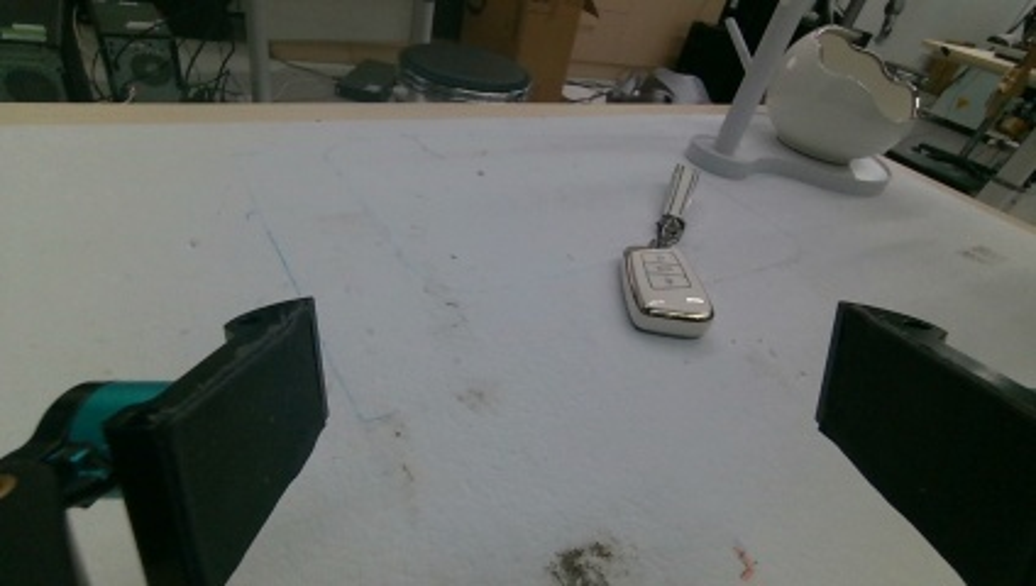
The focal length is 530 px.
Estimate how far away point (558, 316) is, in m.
0.26
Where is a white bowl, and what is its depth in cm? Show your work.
Position in the image: (844, 106)
Edge pixels: (798, 151), (877, 57)
Span in the image = sqrt((877 - 798)^2 + (151 - 57)^2) = 123 px
Actual span: about 11.7 cm
Distance from the camera = focal length * actual span / span in the image = 530 * 11.7 / 123 = 50.4 cm
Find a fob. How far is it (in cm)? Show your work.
Position in the image: (668, 299)
Edge pixels: (624, 291), (704, 291)
Span in the image = 704 - 624 = 80 px
Actual span: about 4.1 cm
Distance from the camera = focal length * actual span / span in the image = 530 * 4.1 / 80 = 27.2 cm
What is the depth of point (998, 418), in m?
0.06
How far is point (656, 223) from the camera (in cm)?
35.7
